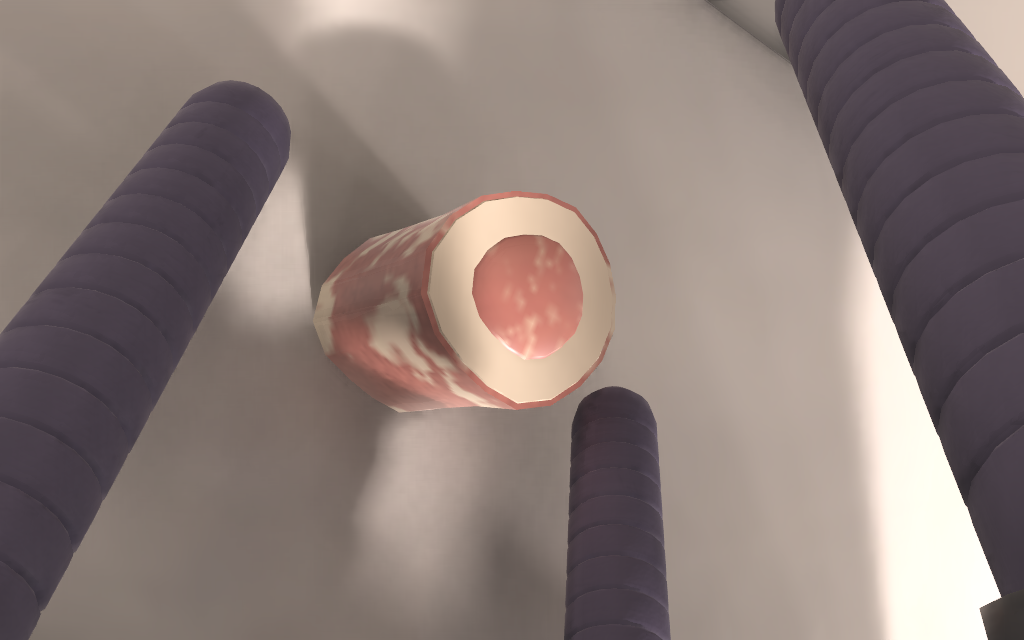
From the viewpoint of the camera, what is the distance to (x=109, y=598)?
0.441 feet

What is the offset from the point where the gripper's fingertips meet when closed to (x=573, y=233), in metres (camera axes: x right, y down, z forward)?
(0.003, 0.006, 0.006)

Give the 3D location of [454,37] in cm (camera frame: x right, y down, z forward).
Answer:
(-1.3, -6.4, 18.6)

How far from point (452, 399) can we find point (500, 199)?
0.037 m

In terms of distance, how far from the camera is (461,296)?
0.130 meters

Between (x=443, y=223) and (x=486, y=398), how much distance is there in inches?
1.16

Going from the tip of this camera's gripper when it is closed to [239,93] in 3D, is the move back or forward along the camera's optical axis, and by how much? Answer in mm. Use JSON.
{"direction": "back", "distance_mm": 18}

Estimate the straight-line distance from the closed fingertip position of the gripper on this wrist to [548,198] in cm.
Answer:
0.4

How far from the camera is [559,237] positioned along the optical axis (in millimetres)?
143

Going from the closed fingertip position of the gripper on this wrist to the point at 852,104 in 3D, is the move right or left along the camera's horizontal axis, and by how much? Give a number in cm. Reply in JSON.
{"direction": "right", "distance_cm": 2.5}

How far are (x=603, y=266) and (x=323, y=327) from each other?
54 mm

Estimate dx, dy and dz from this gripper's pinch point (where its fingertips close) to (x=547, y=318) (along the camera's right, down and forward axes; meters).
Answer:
(-0.001, 0.021, 0.000)

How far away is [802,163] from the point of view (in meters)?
0.257

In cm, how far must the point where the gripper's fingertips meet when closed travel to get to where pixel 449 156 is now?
5.0

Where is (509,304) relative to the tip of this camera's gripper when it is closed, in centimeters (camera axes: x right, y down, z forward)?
(-0.8, 1.9, -0.4)

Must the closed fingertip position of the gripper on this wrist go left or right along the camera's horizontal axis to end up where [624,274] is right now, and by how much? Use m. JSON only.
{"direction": "right", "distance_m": 0.021}

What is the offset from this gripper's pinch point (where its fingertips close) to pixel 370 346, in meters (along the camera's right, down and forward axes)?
(-0.033, 0.026, 0.007)

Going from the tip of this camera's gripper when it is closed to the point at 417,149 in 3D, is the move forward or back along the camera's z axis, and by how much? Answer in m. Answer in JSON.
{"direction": "forward", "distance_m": 0.038}

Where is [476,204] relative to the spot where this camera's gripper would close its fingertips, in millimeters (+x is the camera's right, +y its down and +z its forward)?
(-13, 3, -5)

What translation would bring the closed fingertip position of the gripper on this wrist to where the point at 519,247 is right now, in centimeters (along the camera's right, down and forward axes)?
(-0.6, 1.0, -0.2)
